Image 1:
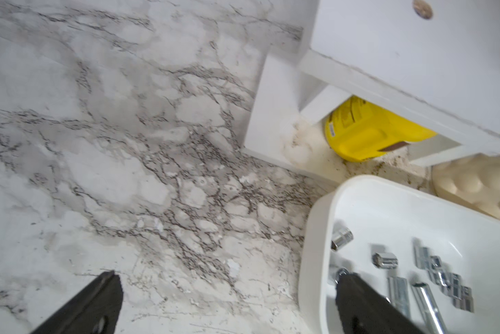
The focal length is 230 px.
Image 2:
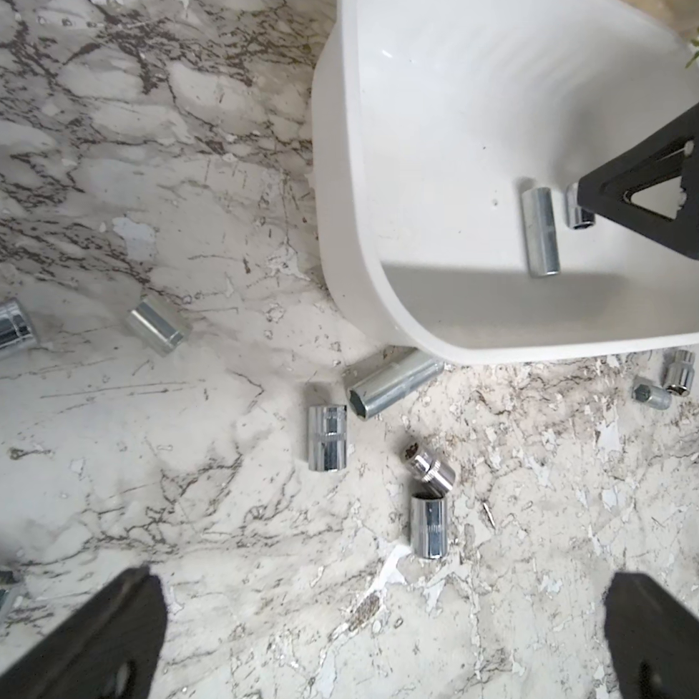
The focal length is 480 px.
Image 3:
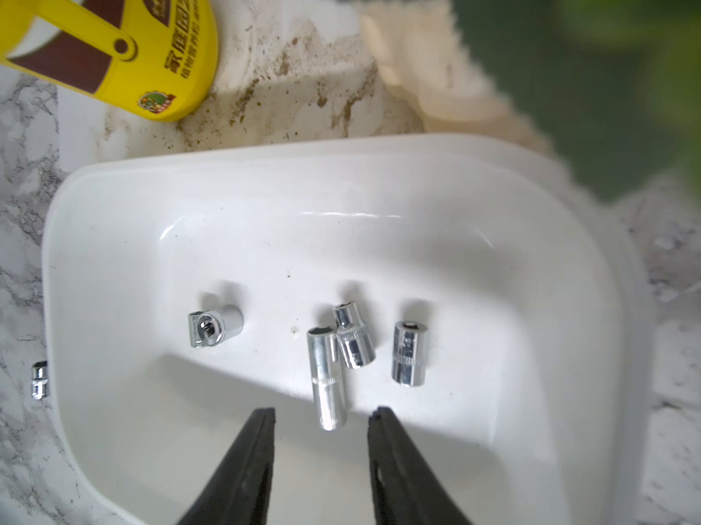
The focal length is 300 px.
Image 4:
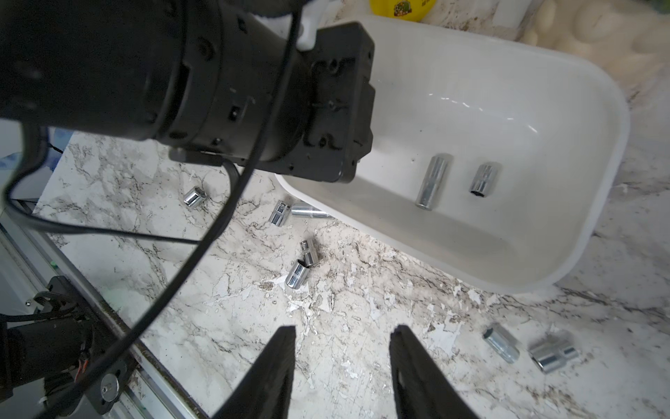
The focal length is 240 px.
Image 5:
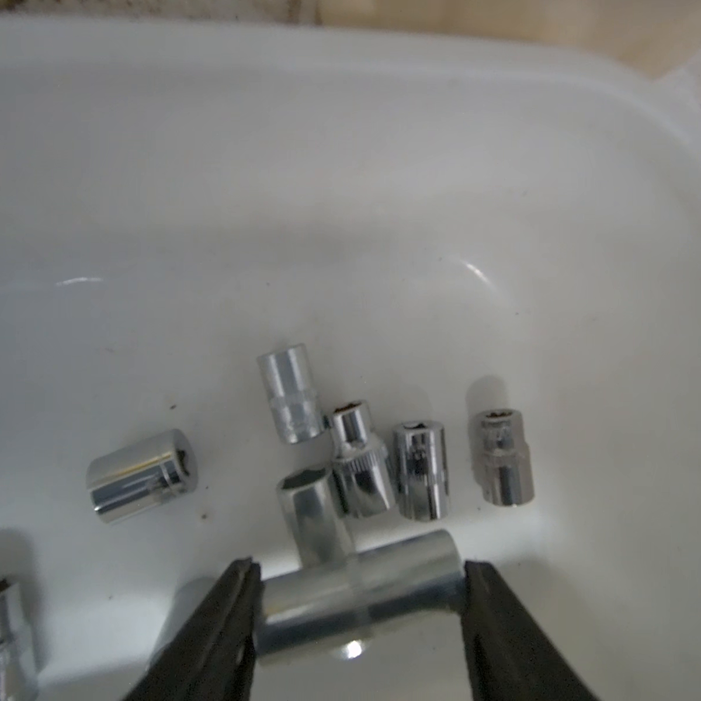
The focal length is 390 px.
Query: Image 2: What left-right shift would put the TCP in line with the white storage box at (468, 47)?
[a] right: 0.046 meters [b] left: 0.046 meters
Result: a
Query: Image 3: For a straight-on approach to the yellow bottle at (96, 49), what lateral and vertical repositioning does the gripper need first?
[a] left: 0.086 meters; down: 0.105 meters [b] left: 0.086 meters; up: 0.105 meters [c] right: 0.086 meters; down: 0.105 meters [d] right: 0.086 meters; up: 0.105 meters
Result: b
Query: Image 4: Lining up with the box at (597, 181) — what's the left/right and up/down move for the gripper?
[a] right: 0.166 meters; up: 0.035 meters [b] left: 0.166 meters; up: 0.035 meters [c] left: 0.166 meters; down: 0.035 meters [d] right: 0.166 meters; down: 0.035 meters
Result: a
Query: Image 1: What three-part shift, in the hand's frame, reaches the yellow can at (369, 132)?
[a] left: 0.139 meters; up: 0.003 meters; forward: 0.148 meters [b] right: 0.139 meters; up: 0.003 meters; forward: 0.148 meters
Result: b
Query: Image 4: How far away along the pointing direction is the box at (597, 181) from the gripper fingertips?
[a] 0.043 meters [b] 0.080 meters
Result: b
